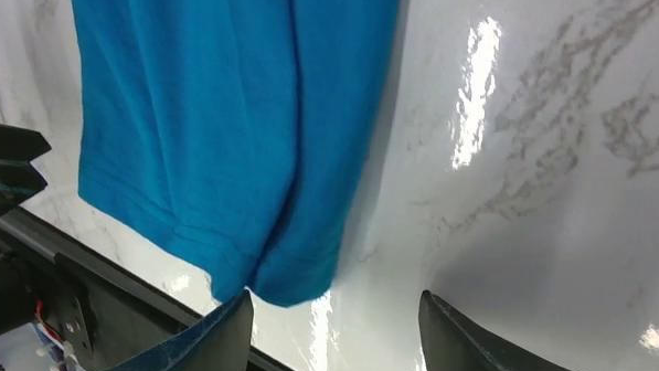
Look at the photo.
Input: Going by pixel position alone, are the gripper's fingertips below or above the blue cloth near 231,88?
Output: below
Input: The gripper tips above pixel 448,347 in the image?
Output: yes
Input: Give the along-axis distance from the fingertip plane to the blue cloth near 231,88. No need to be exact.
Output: 7cm
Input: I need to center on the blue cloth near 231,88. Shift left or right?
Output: left
